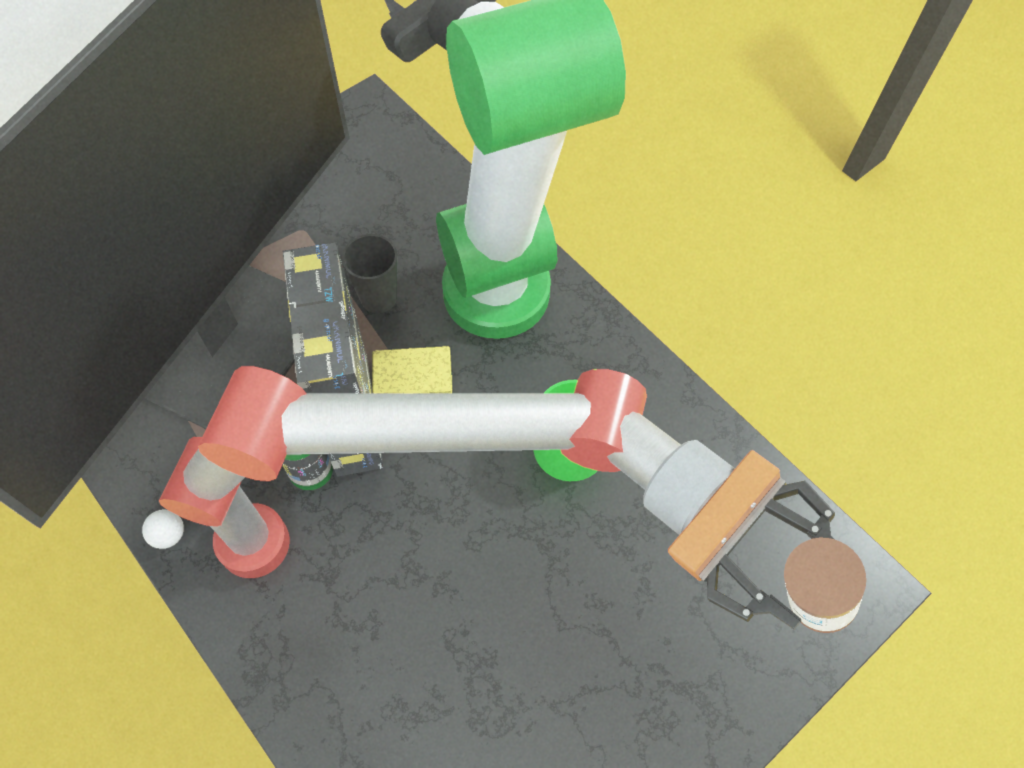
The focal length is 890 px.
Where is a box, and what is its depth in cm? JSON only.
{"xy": [327, 336], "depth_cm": 85.8}
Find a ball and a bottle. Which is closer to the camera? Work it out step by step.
Ball: pixel (162, 529), depth ~ 96.9 cm
Bottle: pixel (824, 584), depth ~ 56.6 cm
Compare the depths: 56.6 < 96.9
Closer: bottle
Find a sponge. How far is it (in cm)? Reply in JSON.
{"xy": [412, 370], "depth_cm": 108.1}
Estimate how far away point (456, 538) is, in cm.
101.0
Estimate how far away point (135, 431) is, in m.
1.07
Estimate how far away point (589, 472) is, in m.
1.03
